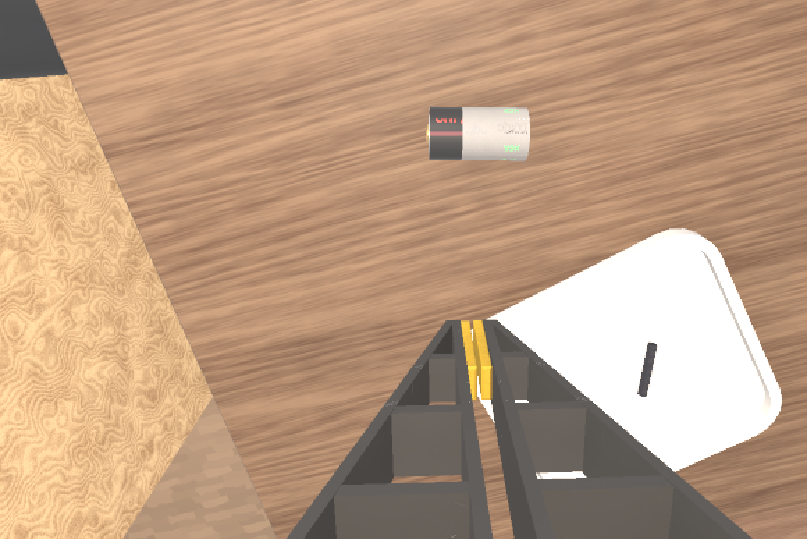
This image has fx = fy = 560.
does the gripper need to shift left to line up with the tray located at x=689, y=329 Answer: No.
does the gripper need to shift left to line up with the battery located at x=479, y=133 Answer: No.
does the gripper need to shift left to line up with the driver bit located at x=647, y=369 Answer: No.
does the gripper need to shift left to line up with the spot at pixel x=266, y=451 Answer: Yes.
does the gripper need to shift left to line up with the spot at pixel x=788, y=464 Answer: No.
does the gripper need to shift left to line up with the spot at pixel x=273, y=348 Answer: Yes.
